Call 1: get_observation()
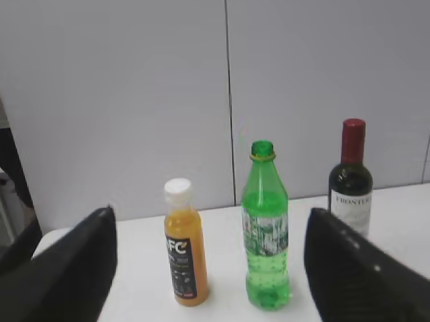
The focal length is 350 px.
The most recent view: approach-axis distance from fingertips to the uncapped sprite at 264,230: 283 mm
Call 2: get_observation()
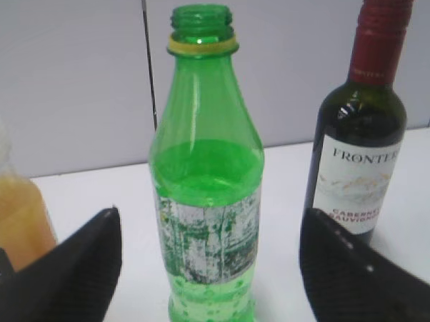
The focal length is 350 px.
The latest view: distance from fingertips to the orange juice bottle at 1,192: 138 mm
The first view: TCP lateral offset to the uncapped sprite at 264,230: Right by 74 mm
